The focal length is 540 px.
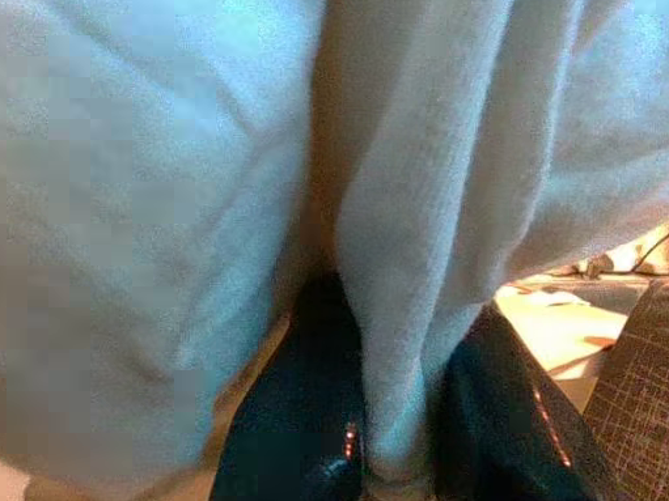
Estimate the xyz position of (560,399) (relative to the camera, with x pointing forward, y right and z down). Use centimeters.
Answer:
(6.3, 2.7, 1.8)

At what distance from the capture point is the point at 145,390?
69 mm

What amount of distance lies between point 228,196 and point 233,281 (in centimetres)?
1.3

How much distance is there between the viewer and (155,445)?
0.072 metres

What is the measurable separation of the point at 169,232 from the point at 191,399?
0.079 ft

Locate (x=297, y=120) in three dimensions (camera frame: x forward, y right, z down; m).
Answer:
(0.062, -0.004, -0.015)

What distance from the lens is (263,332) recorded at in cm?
7.5

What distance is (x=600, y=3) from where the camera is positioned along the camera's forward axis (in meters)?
0.061

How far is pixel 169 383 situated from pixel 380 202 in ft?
0.118

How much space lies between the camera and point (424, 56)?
58 mm

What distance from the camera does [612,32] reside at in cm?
6.4

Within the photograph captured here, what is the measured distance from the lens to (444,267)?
0.061 metres

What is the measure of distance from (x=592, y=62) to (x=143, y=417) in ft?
0.241

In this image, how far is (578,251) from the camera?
0.229ft

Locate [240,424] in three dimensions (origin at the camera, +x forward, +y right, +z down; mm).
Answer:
(62, -11, 20)

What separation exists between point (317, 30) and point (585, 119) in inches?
1.38

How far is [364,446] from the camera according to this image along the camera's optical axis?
0.065 metres

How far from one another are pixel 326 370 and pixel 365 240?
0.66 inches
